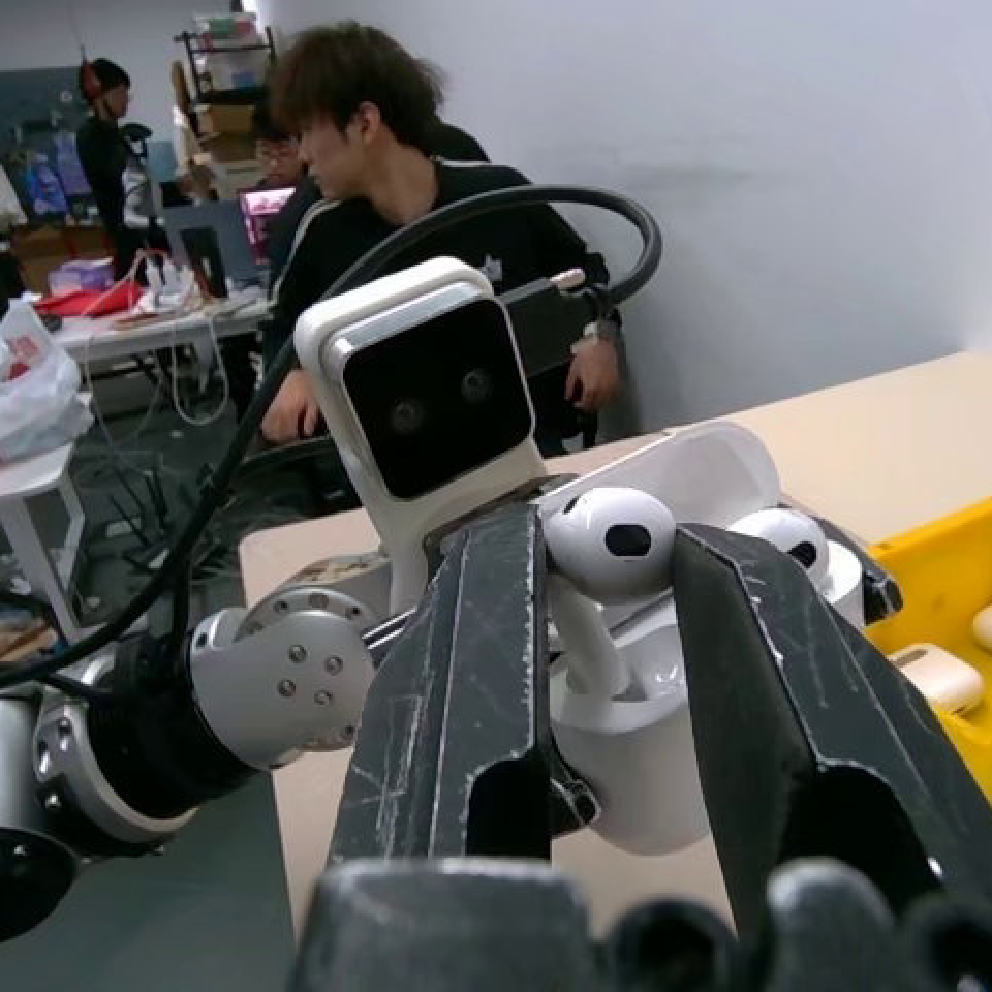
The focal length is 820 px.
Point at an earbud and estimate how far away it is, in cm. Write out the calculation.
Position in the image: (788, 528)
Edges: (752, 512), (830, 559)
Size in pixels = √((830 − 752)² + (559 − 512)²) = 91 px
Actual size ≈ 1.5 cm
Distance from the camera = focal length × actual size ÷ size in pixels = 820 × 1.5 ÷ 91 = 13.5 cm
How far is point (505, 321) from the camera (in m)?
0.19
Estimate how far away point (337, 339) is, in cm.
17.7
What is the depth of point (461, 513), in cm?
20.0
